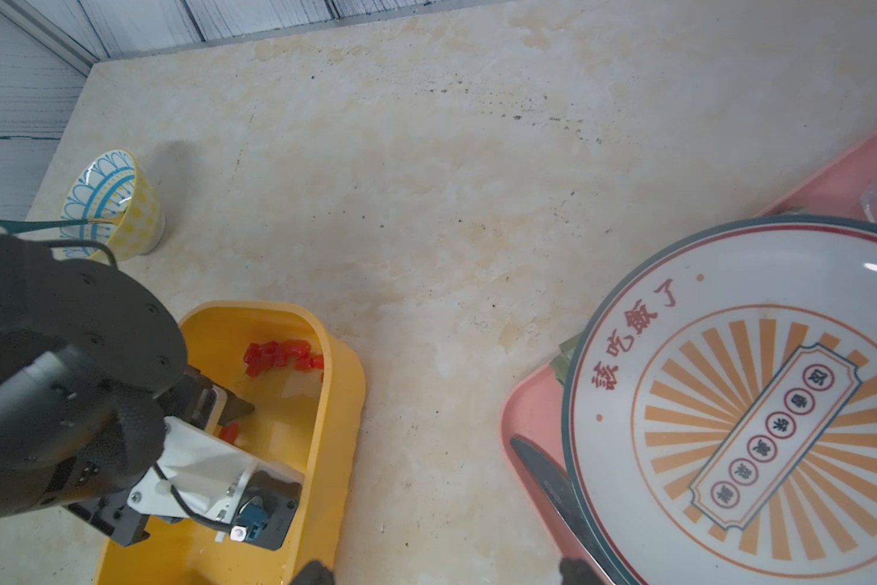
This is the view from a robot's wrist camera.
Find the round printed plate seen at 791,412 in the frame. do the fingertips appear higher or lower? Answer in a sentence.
The fingertips are lower in the frame.

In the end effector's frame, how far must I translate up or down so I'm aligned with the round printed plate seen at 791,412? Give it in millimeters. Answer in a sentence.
The gripper's vertical error to the round printed plate seen at 791,412, expressed in its own frame, is 33 millimeters down.

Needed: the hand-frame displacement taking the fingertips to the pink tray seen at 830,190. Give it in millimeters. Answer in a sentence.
It needs 221 millimeters to the right, 58 millimeters up and 182 millimeters forward.

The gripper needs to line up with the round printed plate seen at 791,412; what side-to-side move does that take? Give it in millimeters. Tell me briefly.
Approximately 174 millimeters to the right.

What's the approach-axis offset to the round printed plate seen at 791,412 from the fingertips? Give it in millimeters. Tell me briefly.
About 105 millimeters.

